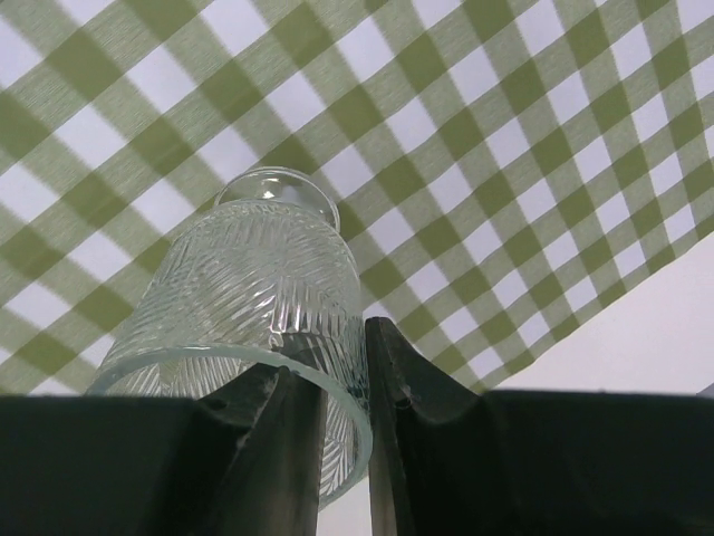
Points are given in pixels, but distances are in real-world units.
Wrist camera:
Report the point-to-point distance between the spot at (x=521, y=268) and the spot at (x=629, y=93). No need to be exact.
5 in
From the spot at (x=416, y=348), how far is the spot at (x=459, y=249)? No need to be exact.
3 in
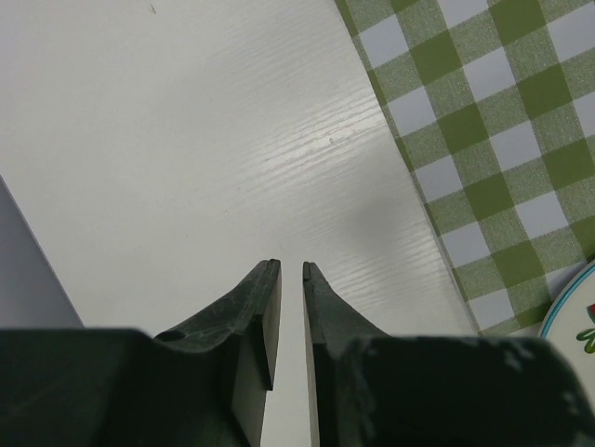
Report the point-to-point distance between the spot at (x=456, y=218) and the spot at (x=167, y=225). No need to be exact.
9 in
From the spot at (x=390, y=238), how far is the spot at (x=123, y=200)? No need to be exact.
8 in
